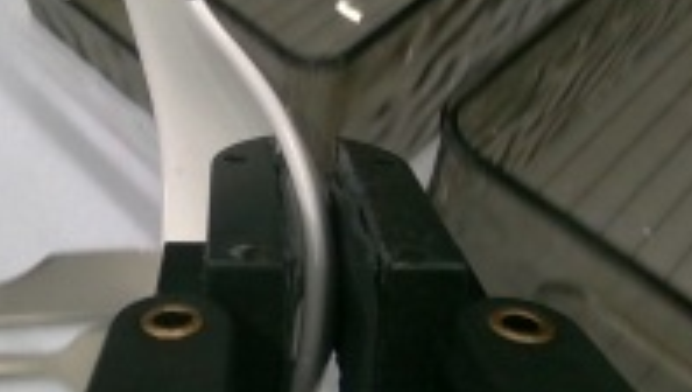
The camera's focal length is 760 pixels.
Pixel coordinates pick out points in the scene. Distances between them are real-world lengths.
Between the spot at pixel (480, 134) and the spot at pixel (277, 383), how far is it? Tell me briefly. ~113 mm
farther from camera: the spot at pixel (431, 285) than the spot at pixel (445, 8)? no
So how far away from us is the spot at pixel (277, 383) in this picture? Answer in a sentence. It's roughly 75 mm from the lens.
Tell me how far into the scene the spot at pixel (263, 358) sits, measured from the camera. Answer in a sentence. The spot at pixel (263, 358) sits about 74 mm away.
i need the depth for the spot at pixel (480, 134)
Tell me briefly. Approximately 177 mm.
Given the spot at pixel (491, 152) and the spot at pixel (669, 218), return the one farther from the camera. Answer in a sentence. The spot at pixel (669, 218) is the farther one.
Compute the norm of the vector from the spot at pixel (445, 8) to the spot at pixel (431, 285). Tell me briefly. About 128 mm.
